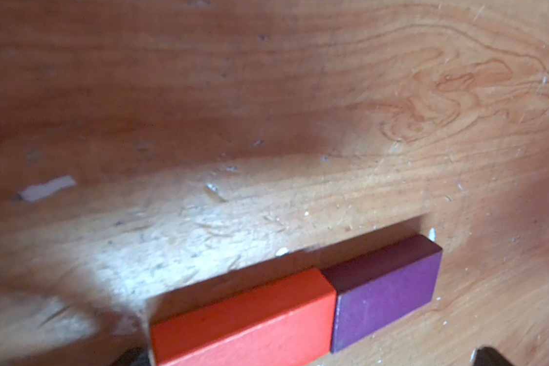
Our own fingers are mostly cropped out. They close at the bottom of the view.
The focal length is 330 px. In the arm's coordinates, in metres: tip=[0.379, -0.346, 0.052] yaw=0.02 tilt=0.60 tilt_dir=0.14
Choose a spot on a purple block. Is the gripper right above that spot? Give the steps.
Purple block: at (384, 283)
Spot straight below the gripper: (280, 324)
Error right in the image ≈ 0.046 m
Error up in the image ≈ -0.004 m
Image right, in the arm's axes = (cos(yaw), sin(yaw)) = (cos(0.02), sin(0.02)) = (1.000, 0.020)
Image up, in the arm's axes = (-sin(yaw), cos(yaw)) = (-0.020, 1.000)
Move = error right · image right + error up · image up = 0.046 · (1.000, 0.020) + (-0.004) · (-0.020, 1.000) = (0.046, -0.003) m
Goal = tip + move = (0.379, -0.346) + (0.046, -0.003) = (0.425, -0.349) m
Length of the move = √(0.046² + (-0.003)²) = 0.046 m
Lined up (within 0.02 m)? 0.046 ≥ 0.02, so no
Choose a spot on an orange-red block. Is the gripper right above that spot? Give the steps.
Orange-red block: at (231, 347)
Spot straight below the gripper: (280, 324)
Error right in the image ≈ -0.017 m
Error up in the image ≈ 0.000 m
Image right, in the arm's axes = (cos(yaw), sin(yaw)) = (cos(0.02), sin(0.02)) = (1.000, 0.020)
Image up, in the arm's axes = (-sin(yaw), cos(yaw)) = (-0.020, 1.000)
Move = error right · image right + error up · image up = -0.017 · (1.000, 0.020) + 0.000 · (-0.020, 1.000) = (-0.017, 0.000) m
Goal = tip + move = (0.379, -0.346) + (-0.017, 0.000) = (0.362, -0.346) m
Length of the move = √((-0.017)² + 0.000²) = 0.017 m
Lined up (within 0.02 m)? 0.017 < 0.02, so yes
